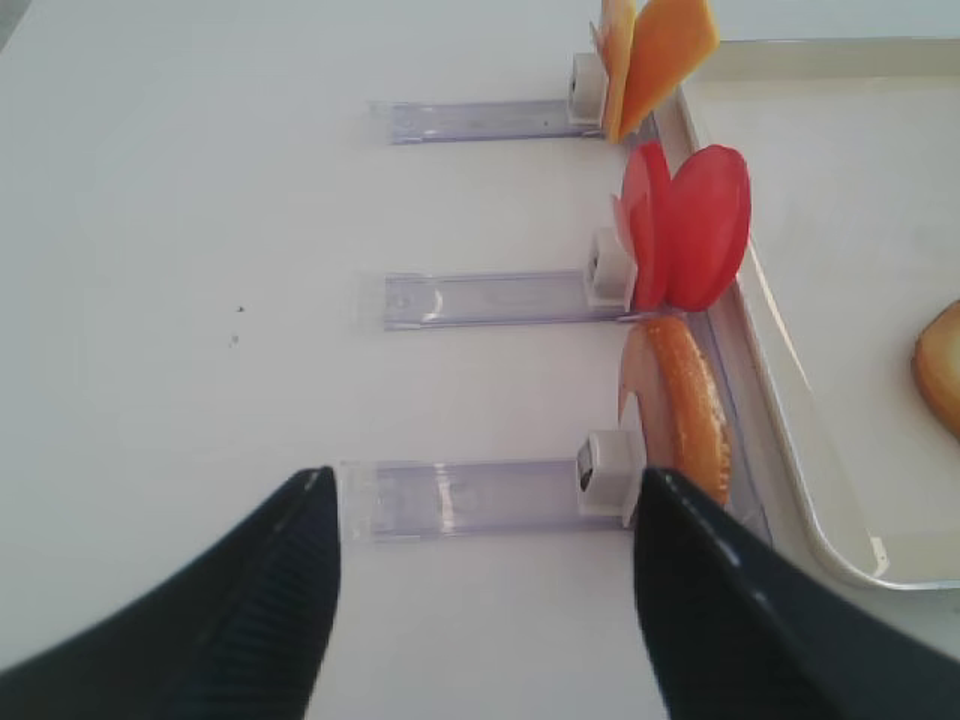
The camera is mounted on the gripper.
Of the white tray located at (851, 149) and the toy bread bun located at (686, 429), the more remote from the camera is the white tray.
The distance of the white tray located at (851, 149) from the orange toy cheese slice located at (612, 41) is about 16.7cm.
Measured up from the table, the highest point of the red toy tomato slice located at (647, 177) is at 7.8cm.
